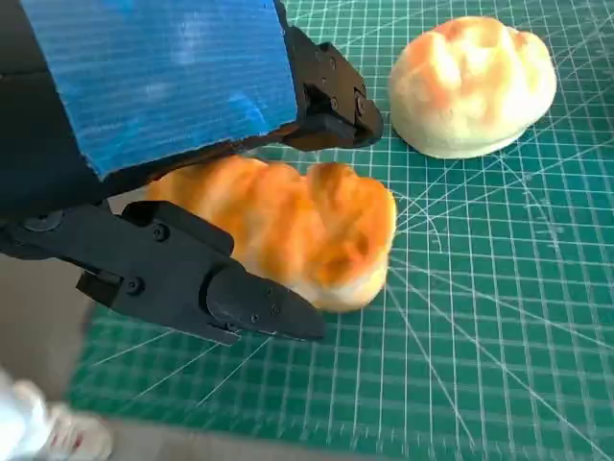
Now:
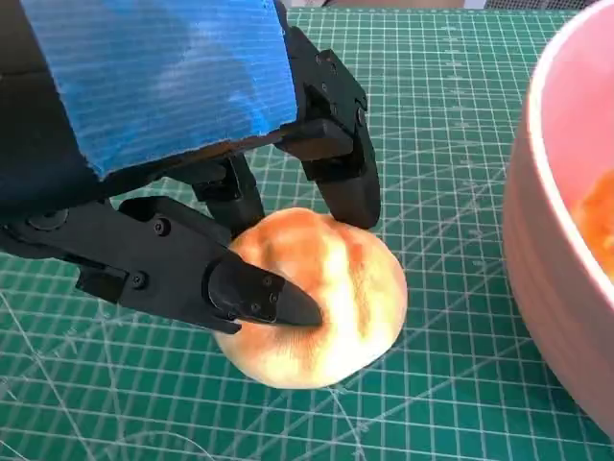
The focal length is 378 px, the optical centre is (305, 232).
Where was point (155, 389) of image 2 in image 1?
[350, 160]
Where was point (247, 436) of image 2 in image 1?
[433, 185]
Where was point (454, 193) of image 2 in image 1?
[578, 26]
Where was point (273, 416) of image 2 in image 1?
[452, 173]
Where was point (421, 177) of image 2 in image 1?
[545, 17]
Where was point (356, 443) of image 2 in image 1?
[523, 187]
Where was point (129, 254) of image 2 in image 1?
on the gripper
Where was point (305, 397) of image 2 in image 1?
[475, 160]
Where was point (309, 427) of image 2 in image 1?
[483, 179]
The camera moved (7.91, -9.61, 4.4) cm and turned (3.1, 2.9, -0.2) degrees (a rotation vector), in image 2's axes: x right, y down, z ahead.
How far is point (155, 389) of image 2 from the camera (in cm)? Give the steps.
In image 1: (350, 160)
Lens distortion: small
Without the rotation = (350, 160) rotated by (-3.1, -2.9, 0.2) degrees = (331, 181)
Parallax in y = 181 − 389 = -208 px
Pixels from centre = 181 − 232 = -51 px
Depth = (focal length × move down − pixels from centre × move ahead) / parallax = (378 × (-9.61) − (-51) × 4.4) / (-208) = (-3632.58 − (-224.4)) / (-208) = -3408.18 / (-208) = 16.4 cm
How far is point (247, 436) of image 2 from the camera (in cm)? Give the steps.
In image 1: (433, 185)
Lens distortion: small
Without the rotation = (433, 185) rotated by (-3.1, -2.9, 0.2) degrees = (412, 207)
Parallax in y = 207 − 436 = -229 px
Pixels from centre = 207 − 232 = -25 px
Depth = (focal length × move down − pixels from centre × move ahead) / parallax = (378 × (-9.61) − (-25) × 4.4) / (-229) = (-3632.58 − (-110)) / (-229) = -3522.58 / (-229) = 15.4 cm
